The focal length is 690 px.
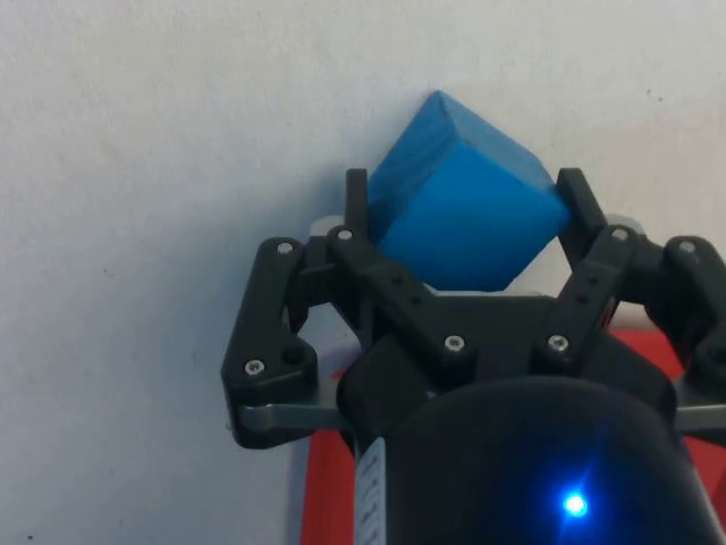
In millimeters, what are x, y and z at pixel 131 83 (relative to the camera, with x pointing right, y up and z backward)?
(-80, 69, -238)

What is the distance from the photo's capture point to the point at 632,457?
10.9 cm

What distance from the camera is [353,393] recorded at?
0.137 meters

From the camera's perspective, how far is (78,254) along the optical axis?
26.7 cm

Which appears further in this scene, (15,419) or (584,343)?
(15,419)

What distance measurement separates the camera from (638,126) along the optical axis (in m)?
0.281

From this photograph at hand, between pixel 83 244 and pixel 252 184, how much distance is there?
68 millimetres

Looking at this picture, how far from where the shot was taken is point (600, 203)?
297mm

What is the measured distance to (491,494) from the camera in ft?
0.338

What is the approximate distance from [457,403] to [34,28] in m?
0.191

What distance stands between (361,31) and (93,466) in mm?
227

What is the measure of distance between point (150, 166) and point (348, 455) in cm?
17.1

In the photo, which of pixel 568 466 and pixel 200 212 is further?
pixel 200 212

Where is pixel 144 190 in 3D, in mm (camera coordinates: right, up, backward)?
(-82, 35, -258)

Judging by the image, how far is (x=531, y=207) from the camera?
0.667 feet

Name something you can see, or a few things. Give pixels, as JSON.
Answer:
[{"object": "blue cube", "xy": [465, 210]}]

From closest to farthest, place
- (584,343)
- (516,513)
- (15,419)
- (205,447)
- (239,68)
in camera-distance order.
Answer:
1. (516,513)
2. (584,343)
3. (239,68)
4. (15,419)
5. (205,447)

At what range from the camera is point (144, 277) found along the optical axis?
0.276 m
